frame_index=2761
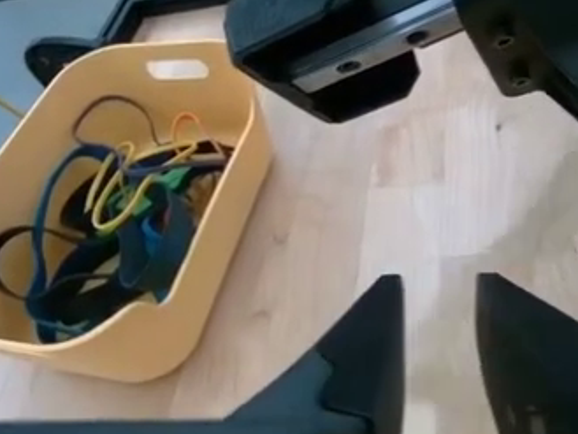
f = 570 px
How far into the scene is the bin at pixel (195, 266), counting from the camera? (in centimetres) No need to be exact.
30 centimetres
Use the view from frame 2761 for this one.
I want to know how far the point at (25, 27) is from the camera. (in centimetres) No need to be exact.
263 centimetres
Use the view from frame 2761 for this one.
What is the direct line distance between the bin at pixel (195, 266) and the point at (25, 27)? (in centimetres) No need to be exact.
270 centimetres
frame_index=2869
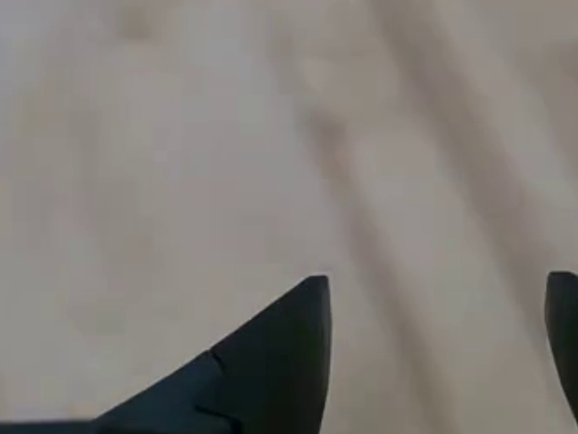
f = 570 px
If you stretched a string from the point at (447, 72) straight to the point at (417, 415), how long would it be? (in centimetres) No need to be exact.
14 centimetres
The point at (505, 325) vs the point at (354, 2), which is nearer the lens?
the point at (505, 325)
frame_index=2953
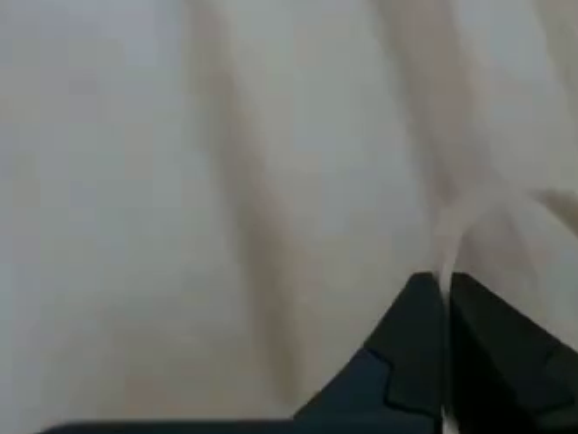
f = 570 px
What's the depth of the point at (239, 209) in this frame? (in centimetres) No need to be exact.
13 centimetres
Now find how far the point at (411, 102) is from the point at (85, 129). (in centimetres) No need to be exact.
8 centimetres
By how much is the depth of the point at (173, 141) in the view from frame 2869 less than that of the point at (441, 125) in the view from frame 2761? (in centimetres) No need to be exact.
11 centimetres
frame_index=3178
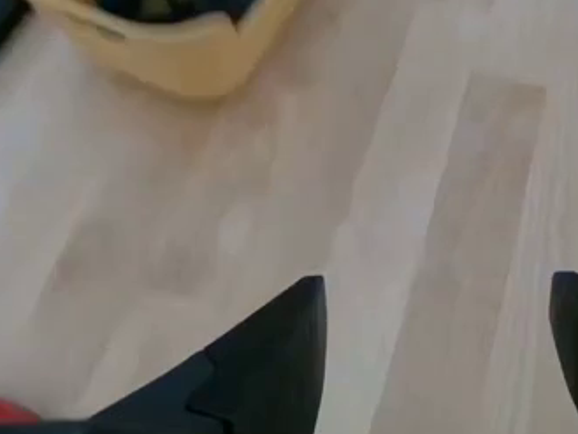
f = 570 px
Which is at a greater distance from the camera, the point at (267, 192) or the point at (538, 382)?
the point at (267, 192)
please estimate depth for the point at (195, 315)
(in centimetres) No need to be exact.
30 centimetres
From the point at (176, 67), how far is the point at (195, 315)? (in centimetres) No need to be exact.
13 centimetres
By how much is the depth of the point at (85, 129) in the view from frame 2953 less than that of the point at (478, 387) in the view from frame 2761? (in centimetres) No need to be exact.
12 centimetres
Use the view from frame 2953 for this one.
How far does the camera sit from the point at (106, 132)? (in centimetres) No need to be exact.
14 centimetres
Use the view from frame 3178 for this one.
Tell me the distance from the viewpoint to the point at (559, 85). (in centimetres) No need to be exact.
32 centimetres
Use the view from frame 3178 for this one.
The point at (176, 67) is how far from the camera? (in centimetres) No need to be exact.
32 centimetres
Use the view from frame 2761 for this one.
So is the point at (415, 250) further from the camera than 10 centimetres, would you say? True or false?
true
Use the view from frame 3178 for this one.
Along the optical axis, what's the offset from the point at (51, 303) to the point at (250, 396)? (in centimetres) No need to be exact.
-25 centimetres
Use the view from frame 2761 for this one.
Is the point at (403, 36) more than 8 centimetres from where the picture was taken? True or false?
true
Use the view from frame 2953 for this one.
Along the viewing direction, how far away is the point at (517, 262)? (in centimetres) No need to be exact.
13 centimetres
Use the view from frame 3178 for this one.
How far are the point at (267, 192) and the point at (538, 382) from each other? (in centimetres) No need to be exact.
17 centimetres
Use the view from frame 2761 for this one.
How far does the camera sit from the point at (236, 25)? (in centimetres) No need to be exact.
13 centimetres
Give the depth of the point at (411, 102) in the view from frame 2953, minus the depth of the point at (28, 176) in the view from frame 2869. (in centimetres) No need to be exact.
-11 centimetres
